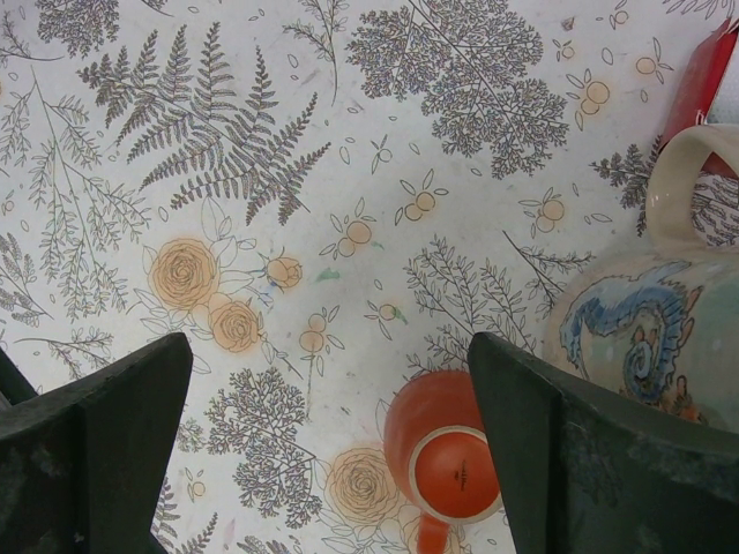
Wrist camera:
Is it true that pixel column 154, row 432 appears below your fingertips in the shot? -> Yes.
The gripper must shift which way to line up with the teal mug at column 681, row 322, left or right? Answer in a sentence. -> To bring the tool in line with the teal mug at column 681, row 322, nudge it right.
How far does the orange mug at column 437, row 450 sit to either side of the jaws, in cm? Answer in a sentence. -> For the fingers to line up with the orange mug at column 437, row 450, the hand should shift 4.2 centimetres to the right.
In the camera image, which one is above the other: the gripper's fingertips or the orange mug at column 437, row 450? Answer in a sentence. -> The gripper's fingertips appear above the orange mug at column 437, row 450 in the camera image.
